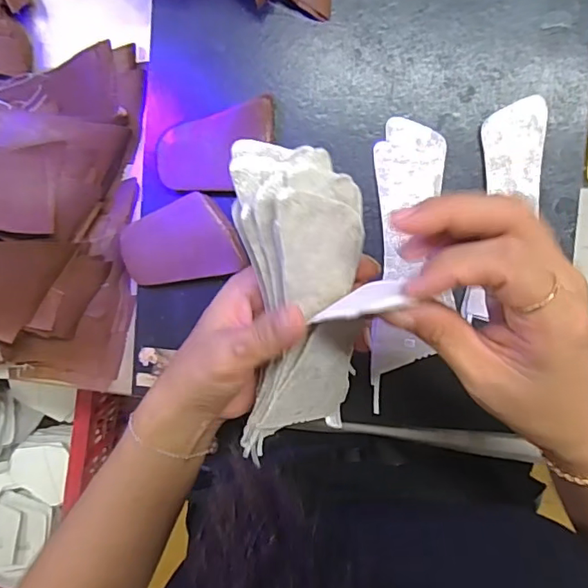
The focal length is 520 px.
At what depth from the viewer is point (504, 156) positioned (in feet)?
1.137

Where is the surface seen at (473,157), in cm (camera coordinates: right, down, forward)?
(12.3, -9.3, 35.2)

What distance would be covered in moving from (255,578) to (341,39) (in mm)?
327

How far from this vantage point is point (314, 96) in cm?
36.0

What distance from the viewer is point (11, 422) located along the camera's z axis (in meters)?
0.748

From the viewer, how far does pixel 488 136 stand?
345 millimetres

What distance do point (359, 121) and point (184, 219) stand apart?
14.2 centimetres

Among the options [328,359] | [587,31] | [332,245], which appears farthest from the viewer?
[587,31]

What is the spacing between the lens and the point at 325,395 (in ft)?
0.998

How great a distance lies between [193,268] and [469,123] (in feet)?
0.711

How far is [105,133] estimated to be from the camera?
36.7 cm

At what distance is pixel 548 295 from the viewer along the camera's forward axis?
7.43 inches

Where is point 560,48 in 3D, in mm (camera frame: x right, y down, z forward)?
(176, -162, 341)

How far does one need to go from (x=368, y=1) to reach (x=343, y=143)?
0.309 feet

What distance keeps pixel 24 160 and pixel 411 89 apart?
264 mm

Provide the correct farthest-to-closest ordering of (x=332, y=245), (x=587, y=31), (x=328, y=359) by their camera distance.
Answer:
1. (x=587, y=31)
2. (x=328, y=359)
3. (x=332, y=245)

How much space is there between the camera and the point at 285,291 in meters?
0.244

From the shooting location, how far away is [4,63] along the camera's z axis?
366mm

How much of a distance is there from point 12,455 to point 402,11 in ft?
2.503

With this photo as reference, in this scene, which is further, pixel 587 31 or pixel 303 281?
pixel 587 31

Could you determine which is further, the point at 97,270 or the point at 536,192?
the point at 97,270

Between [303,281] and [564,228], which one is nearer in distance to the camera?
[303,281]

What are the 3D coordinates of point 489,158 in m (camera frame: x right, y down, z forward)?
(0.132, -0.091, 0.348)
